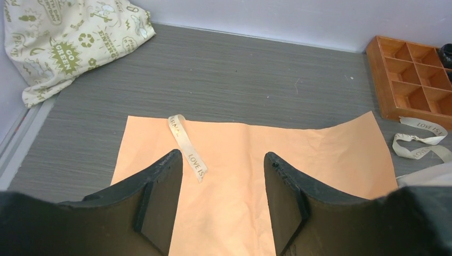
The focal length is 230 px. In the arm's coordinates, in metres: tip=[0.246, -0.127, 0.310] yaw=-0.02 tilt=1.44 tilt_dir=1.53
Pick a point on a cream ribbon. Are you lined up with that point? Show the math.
Cream ribbon: pixel (176, 119)
Where the gripper would land, going straight down: (198, 229)
Error right in the picture ≈ -0.059 m
Error up in the picture ≈ 0.205 m
Picture right, in the arm's axes = (cos(yaw), sin(yaw)) = (cos(-0.02), sin(-0.02)) = (1.000, -0.020)
Picture up, in the arm's axes = (-sin(yaw), cos(yaw)) = (0.020, 1.000)
Move = error right · picture right + error up · picture up = -0.059 · (1.000, -0.020) + 0.205 · (0.020, 1.000) = (-0.055, 0.206) m
Target = tip + move = (0.246, -0.127) + (-0.055, 0.206) = (0.191, 0.079) m
Distance to move = √((-0.055)² + 0.206²) = 0.213 m
Lined up (within 0.02 m)? 0.213 ≥ 0.02, so no
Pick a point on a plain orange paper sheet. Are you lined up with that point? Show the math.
Plain orange paper sheet: pixel (339, 153)
Where the gripper would land, going straight down: (198, 229)
Error right in the picture ≈ 0.286 m
Error up in the picture ≈ 0.153 m
Picture right, in the arm's axes = (cos(yaw), sin(yaw)) = (cos(-0.02), sin(-0.02)) = (1.000, -0.020)
Picture up, in the arm's axes = (-sin(yaw), cos(yaw)) = (0.020, 1.000)
Move = error right · picture right + error up · picture up = 0.286 · (1.000, -0.020) + 0.153 · (0.020, 1.000) = (0.289, 0.147) m
Target = tip + move = (0.246, -0.127) + (0.289, 0.147) = (0.535, 0.020) m
Distance to move = √(0.289² + 0.147²) = 0.324 m
Lined up (within 0.02 m)? 0.324 ≥ 0.02, so no
